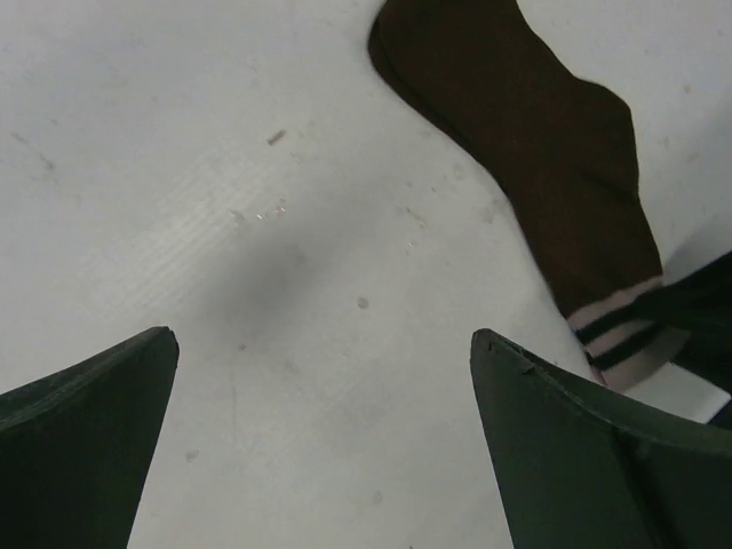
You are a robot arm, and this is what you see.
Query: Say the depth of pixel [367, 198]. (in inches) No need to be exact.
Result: ~12 inches
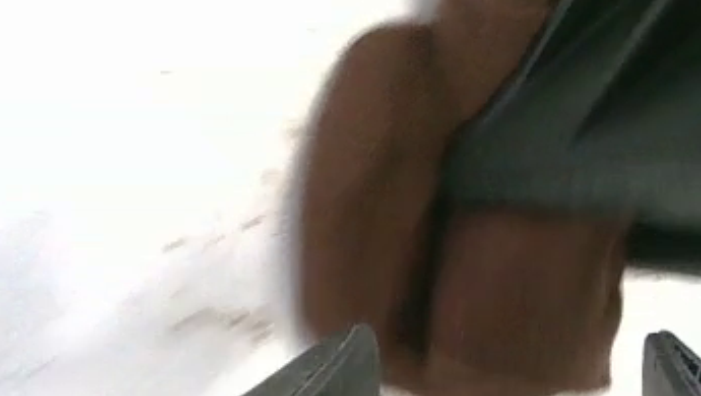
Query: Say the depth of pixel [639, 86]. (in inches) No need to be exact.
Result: ~6 inches
